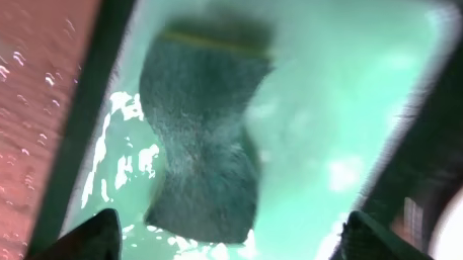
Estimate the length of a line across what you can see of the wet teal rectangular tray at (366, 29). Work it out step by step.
Actual size: about 19.1 cm
Edge pixels: (84, 64), (385, 153)
Size in the image = sqrt((385 - 84)^2 + (153 - 64)^2) = 314 px
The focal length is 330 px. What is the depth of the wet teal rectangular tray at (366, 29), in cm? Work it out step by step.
Depth = focal length * actual size / size in the image = 330 * 19.1 / 314 = 20.1 cm
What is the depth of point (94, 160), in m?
0.207
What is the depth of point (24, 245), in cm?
22.8
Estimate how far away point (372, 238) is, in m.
0.079
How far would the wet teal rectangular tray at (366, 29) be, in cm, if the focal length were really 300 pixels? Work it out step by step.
Depth = focal length * actual size / size in the image = 300 * 19.1 / 314 = 18.2 cm
